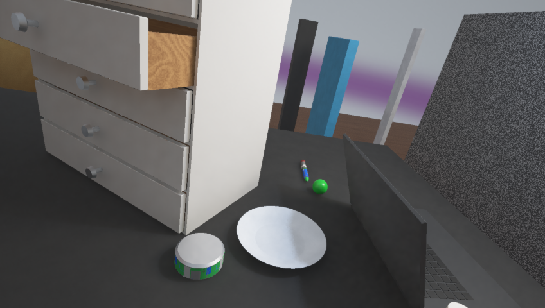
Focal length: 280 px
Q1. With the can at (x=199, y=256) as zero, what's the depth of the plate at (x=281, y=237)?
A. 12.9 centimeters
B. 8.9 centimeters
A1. A. 12.9 centimeters

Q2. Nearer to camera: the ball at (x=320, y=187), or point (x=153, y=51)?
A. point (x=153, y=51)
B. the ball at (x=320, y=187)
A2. A. point (x=153, y=51)

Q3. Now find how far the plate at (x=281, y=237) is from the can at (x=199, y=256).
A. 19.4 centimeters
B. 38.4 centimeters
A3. A. 19.4 centimeters

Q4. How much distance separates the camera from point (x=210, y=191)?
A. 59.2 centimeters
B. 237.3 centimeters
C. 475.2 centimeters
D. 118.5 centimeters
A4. A. 59.2 centimeters

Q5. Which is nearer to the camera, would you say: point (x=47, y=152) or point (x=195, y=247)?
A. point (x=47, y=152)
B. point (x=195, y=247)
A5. B. point (x=195, y=247)

